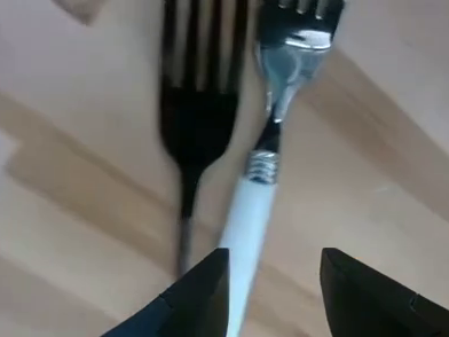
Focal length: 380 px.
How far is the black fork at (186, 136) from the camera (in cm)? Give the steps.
True size ≈ 2.3 cm
Edge pixels: (161, 135), (231, 138)
Size in the image = sqrt((231 - 161)^2 + (138 - 135)^2) = 70 px
Distance from the camera = focal length * true size / size in the image = 380 * 2.3 / 70 = 12.5 cm
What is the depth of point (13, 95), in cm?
11.7
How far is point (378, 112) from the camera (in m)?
0.12
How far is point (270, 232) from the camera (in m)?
0.14
